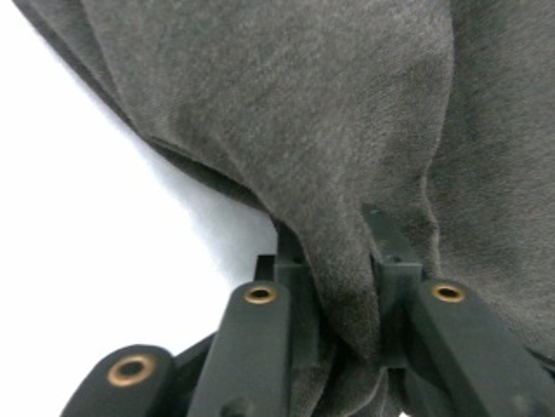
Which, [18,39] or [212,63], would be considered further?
[18,39]

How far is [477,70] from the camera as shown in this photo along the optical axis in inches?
6.14

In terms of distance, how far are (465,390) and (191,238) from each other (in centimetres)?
11.5

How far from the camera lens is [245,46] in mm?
84

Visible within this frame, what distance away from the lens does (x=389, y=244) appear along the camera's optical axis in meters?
0.084

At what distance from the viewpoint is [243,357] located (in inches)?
2.25

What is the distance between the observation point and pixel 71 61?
0.409 feet

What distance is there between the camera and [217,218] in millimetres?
144

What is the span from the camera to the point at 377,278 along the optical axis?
7.9 centimetres

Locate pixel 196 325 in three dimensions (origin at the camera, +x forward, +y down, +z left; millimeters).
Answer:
(145, 45, 30)

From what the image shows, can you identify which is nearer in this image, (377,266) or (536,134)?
(377,266)

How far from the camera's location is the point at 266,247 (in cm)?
14.9

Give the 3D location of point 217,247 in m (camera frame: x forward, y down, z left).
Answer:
(0.149, 0.015, 0.023)

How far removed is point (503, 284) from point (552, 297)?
2.3 cm

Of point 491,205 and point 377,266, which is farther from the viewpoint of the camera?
point 491,205

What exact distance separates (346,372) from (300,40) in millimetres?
77

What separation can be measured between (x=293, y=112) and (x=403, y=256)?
0.040 metres

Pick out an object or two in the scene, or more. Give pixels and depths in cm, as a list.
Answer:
- grey cloth (349, 287): 7.9 cm
